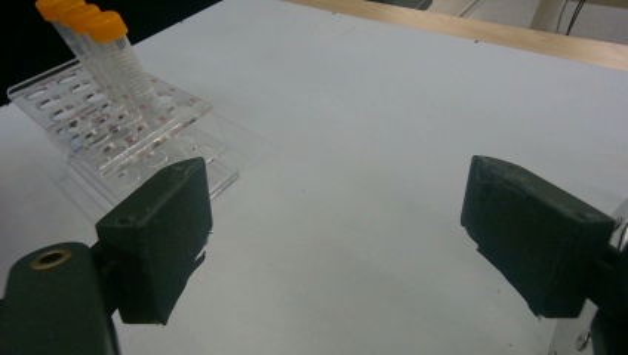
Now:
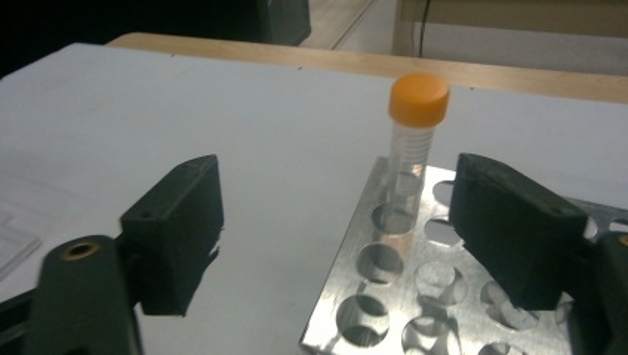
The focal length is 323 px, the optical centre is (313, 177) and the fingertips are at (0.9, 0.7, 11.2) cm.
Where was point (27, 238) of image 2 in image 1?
[229, 171]
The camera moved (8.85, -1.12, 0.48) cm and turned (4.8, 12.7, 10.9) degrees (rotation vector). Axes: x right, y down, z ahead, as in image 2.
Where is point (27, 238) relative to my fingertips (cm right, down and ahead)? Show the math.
In image 1: (229, 171)
Lens distortion: small
Corrected for the turn = (229, 171) rotated by (-4.8, -12.7, -10.9) degrees = (149, 223)
Shift in x = 149 - 27 = 122 px
Pixels from centre = 149 - 313 = -164 px
Depth = (focal length * move right - pixels from centre * move ahead) / shift = (323 * 8.85 - (-164) * 0.48) / 122 = (2858.55 - (-78.72)) / 122 = 2937.27 / 122 = 24.1 cm
Right of the camera ≈ -21.6 cm
Down from the camera ≈ 4.7 cm
Offset = (right, down, depth) - fingertips = (-21.6, 4.7, 24.1) - (0.9, 0.7, 11.2) = (-22.5, 4.0, 12.9) cm
Between the fingers? no
